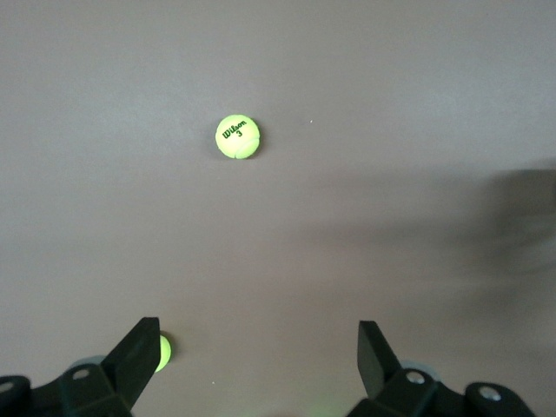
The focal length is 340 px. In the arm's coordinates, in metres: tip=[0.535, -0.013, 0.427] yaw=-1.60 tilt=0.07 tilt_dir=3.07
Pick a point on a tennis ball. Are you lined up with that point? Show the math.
Tennis ball: at (238, 135)
Spot straight below the gripper: (275, 208)
Offset right in the picture ≈ -0.053 m
Offset up in the picture ≈ 0.123 m
Picture right, in the arm's axes = (cos(yaw), sin(yaw)) = (cos(-1.60), sin(-1.60)) = (-0.029, -1.000)
Picture up, in the arm's axes = (-sin(yaw), cos(yaw)) = (1.000, -0.029)
Move = offset right × picture right + offset up × picture up = -0.053 × (-0.029, -1.000) + 0.123 × (1.000, -0.029) = (0.125, 0.049) m
Target = tip + move = (0.535, -0.013) + (0.125, 0.049) = (0.660, 0.036) m
Length of the move = √(0.125² + 0.049²) = 0.134 m
Lined up (within 0.02 m)? 0.134 ≥ 0.02, so no
